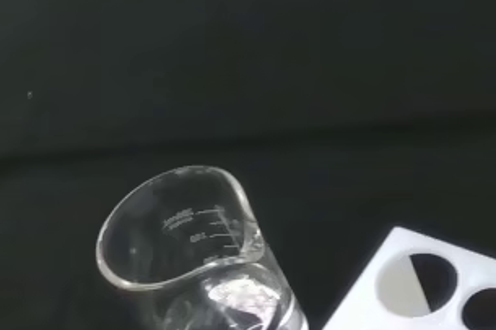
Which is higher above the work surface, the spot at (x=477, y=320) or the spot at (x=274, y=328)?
spot at (x=477, y=320)

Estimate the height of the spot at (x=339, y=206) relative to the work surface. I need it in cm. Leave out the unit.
0.0

